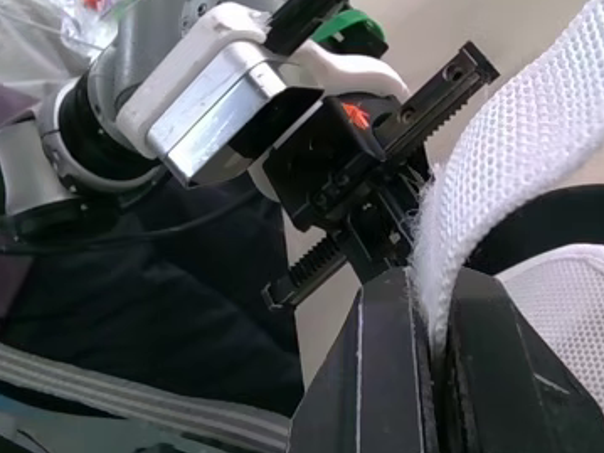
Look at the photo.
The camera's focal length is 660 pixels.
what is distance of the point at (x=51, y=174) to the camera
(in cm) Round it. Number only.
36
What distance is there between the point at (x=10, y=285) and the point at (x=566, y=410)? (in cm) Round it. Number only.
69
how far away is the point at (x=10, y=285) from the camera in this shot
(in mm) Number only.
680
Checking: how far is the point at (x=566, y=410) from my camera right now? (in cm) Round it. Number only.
6
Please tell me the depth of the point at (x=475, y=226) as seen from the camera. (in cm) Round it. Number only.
7
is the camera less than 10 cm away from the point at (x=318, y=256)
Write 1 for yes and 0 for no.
0
